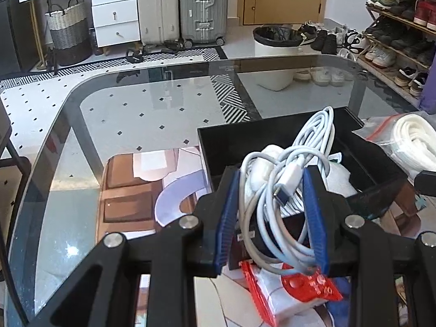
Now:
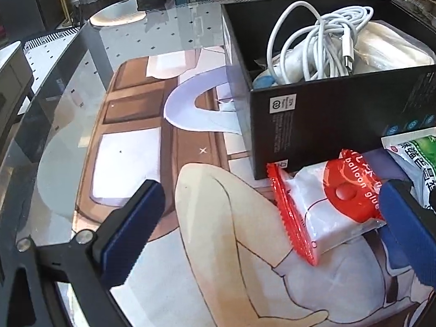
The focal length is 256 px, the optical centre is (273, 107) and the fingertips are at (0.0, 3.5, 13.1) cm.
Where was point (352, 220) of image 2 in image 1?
[300, 301]
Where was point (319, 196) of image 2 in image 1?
[278, 285]
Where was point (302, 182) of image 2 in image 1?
[265, 276]
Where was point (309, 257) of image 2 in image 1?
[272, 324]
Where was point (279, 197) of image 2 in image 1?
[250, 286]
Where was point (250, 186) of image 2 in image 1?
[230, 278]
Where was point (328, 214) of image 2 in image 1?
[284, 297]
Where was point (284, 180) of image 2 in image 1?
[253, 274]
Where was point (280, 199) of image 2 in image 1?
[251, 287]
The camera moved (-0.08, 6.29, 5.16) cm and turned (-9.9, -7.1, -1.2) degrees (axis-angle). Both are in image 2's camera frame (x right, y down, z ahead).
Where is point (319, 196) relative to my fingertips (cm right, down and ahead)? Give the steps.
Match in image 1: (278, 285)
Lens distortion: too large to triangulate
Estimated depth ~ 12.9 cm
Right of the camera ~ 2.5 cm
Down from the camera ~ 4.7 cm
Offset = (right, down, depth) - fingertips = (2.5, 4.7, 12.9) - (0.0, 3.5, 13.1) = (2.5, 1.2, -0.2) cm
Would closing now pinch that exact spot? maybe
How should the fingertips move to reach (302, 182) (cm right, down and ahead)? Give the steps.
Match in image 1: (265, 276)
Lens distortion: too large to triangulate
Estimated depth ~ 13.6 cm
Right of the camera = (x - centre x) * depth / focal length = (302 - 273) * 13.6 / 256 = 1.5 cm
Down from the camera = (y - centre y) * depth / focal length = (182 - 107) * 13.6 / 256 = 4.0 cm
Offset = (right, down, depth) - fingertips = (1.5, 4.0, 13.6) - (0.0, 3.5, 13.1) = (1.5, 0.5, 0.5) cm
Would closing now pinch that exact spot? yes
